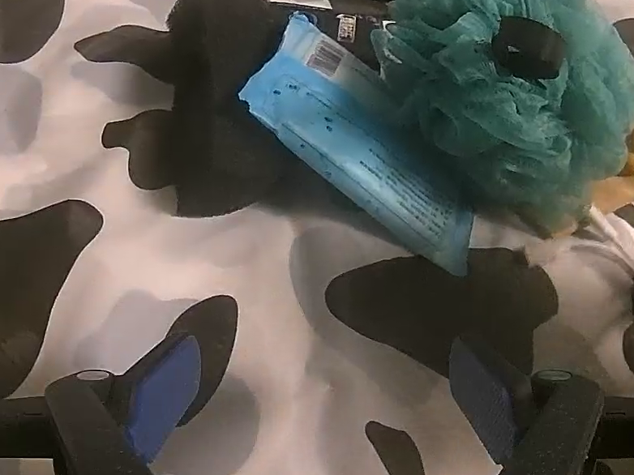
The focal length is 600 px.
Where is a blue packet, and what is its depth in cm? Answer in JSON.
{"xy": [323, 104], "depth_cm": 26.2}
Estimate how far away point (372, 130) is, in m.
0.271
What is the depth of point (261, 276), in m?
0.250
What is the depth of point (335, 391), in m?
0.222
